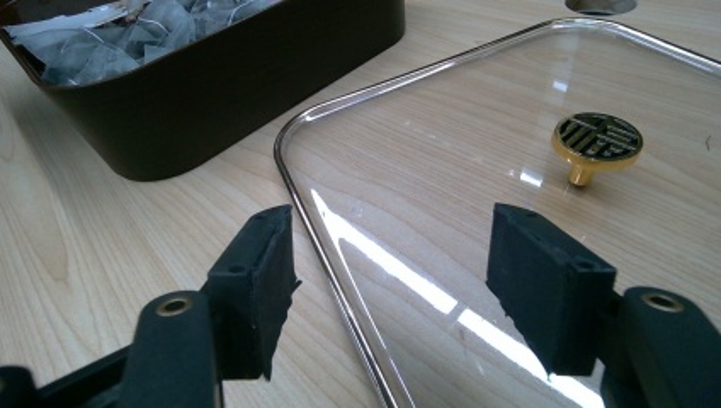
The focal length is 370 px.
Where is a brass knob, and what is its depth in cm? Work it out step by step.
Position in the image: (597, 140)
Opposite edges: (561, 157), (633, 126)
Size in pixels = sqrt((633 - 561)**2 + (157 - 126)**2) = 78 px
Real size ~ 3.3 cm
Depth = focal length * real size / size in pixels = 370 * 3.3 / 78 = 15.7 cm
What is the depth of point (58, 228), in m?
0.20
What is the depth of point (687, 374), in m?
0.05
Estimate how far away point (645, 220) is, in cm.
15.6
